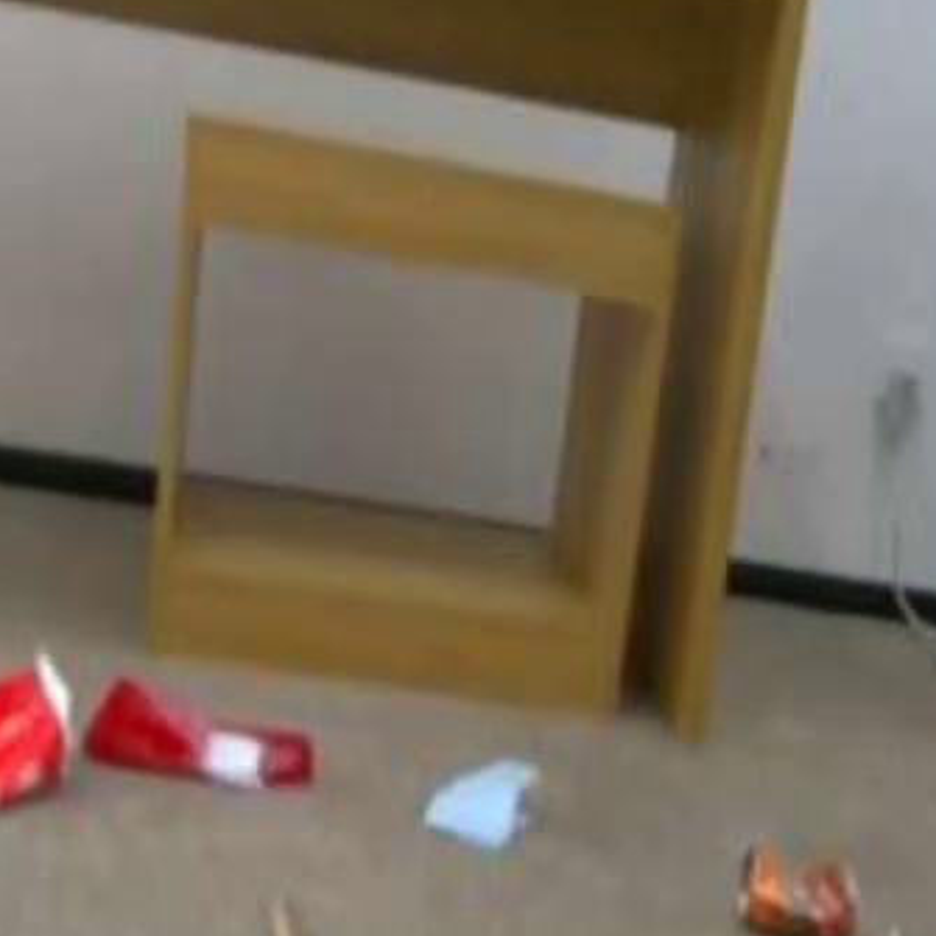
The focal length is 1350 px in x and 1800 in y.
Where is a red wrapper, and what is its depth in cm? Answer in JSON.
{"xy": [143, 730], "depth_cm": 129.4}
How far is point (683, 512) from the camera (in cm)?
163.2
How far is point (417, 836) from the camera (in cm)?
128.7
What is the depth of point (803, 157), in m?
2.13
